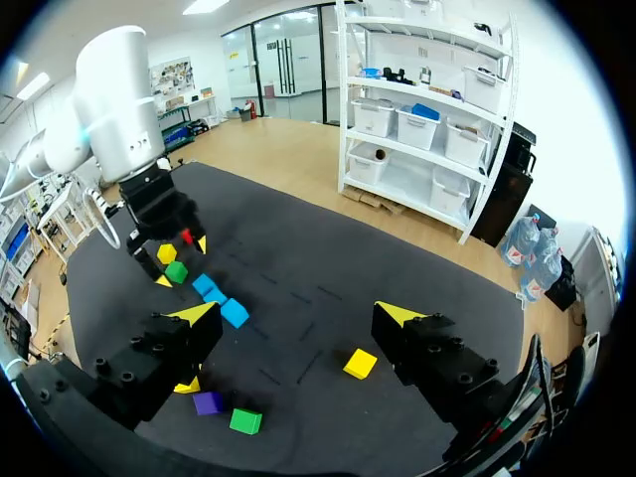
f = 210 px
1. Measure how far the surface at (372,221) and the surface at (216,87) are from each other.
About 3.71 metres.
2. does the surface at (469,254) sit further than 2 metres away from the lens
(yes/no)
No.
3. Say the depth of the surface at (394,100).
About 1.30 metres.
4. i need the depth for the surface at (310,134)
About 2.66 metres.
